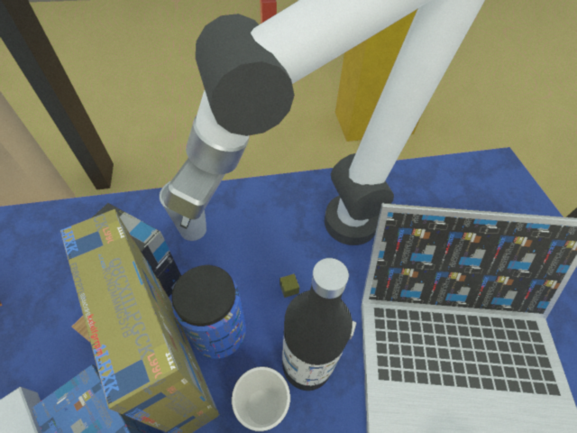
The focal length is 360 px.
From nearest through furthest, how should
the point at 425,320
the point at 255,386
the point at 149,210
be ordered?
the point at 255,386, the point at 425,320, the point at 149,210

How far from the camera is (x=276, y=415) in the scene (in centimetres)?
50.6

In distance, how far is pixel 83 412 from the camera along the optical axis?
36.2 centimetres

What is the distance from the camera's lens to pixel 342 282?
0.994ft

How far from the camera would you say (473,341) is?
565 mm

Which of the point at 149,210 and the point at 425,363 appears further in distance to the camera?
the point at 149,210

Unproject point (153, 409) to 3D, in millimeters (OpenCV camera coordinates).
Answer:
(-124, 178, 333)

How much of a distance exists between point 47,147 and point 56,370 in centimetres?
163.0

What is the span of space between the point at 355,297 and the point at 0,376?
0.553 m

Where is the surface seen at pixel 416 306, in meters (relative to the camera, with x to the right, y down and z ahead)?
(0.210, 0.148, 0.595)

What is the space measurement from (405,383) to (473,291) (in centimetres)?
18.1

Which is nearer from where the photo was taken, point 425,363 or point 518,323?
point 425,363

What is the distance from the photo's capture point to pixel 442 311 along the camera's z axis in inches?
23.36

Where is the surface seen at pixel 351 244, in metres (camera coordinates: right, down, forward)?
(0.116, 0.053, 0.671)

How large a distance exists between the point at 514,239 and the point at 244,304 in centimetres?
42.3

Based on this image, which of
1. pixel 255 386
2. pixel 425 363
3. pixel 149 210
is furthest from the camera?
pixel 149 210

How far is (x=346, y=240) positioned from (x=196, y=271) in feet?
0.981

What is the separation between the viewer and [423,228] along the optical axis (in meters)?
0.520

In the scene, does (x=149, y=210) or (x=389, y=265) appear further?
(x=149, y=210)

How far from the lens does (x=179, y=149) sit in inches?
71.52

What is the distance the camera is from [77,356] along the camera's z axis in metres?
0.549

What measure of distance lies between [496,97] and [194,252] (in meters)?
2.169

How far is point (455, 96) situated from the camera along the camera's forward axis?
2.127 metres
